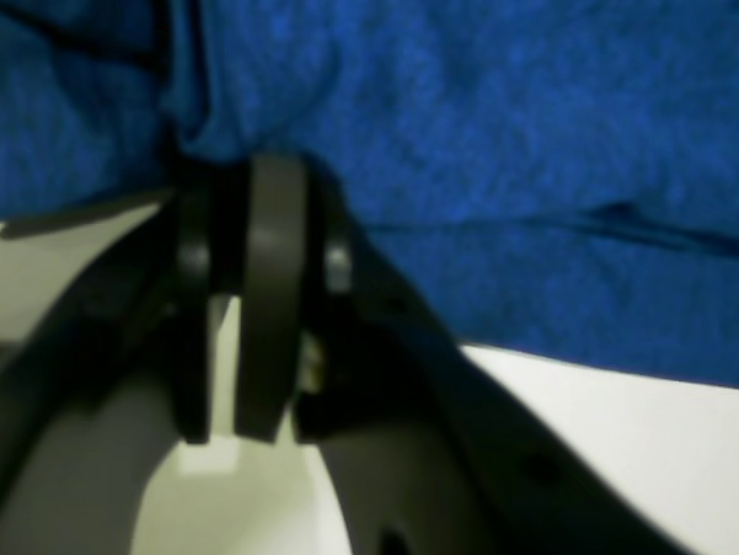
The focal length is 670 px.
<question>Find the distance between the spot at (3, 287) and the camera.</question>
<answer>The camera sees the spot at (3, 287) at a depth of 10.4 cm.</answer>
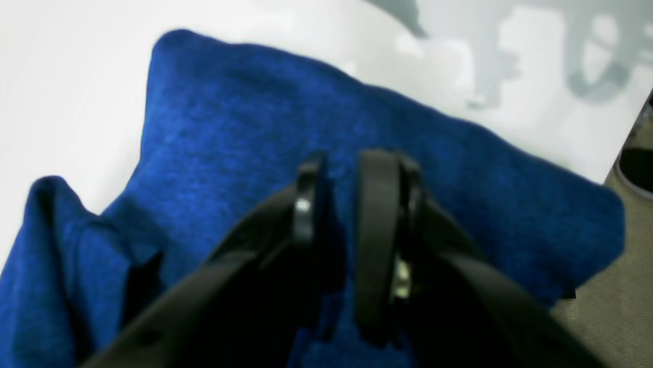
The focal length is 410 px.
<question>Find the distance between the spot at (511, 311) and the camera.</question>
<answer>The camera sees the spot at (511, 311) at a depth of 6.5 cm.</answer>
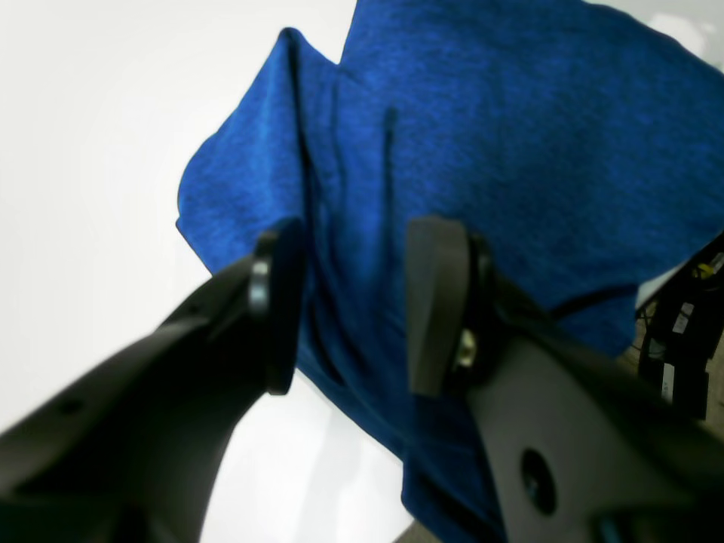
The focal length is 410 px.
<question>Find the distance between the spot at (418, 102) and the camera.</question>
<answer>The camera sees the spot at (418, 102) at a depth of 15.8 cm.</answer>
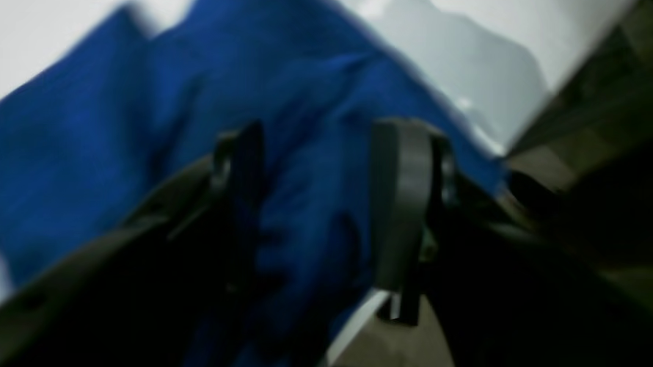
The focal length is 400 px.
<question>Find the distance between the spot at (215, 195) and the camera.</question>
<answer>The camera sees the spot at (215, 195) at a depth of 8.6 cm.</answer>
